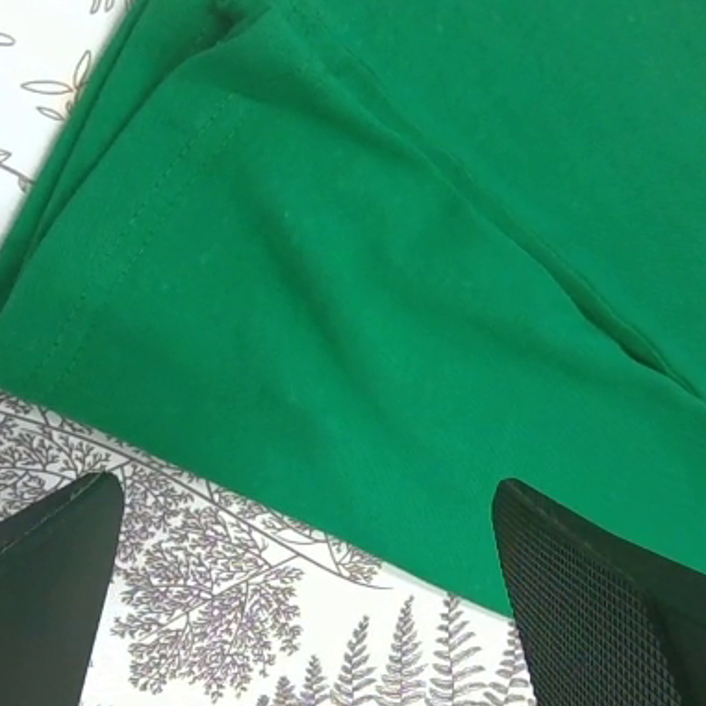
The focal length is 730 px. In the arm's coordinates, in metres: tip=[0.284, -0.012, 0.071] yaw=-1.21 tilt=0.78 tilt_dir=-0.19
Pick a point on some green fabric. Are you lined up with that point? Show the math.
Green fabric: pixel (382, 236)
Where the gripper would land, going straight down: (213, 432)
Error right in the picture ≈ 0.052 m
Error up in the picture ≈ 0.051 m
Picture right, in the arm's axes = (cos(yaw), sin(yaw)) = (cos(-1.21), sin(-1.21)) = (0.353, -0.936)
Picture up, in the arm's axes = (-sin(yaw), cos(yaw)) = (0.936, 0.353)
Move = error right × picture right + error up × picture up = 0.052 × (0.353, -0.936) + 0.051 × (0.936, 0.353) = (0.066, -0.031) m
Target = tip + move = (0.284, -0.012) + (0.066, -0.031) = (0.350, -0.043) m
Length of the move = √(0.066² + (-0.031)²) = 0.073 m
Lined up (within 0.02 m)? 0.073 ≥ 0.02, so no
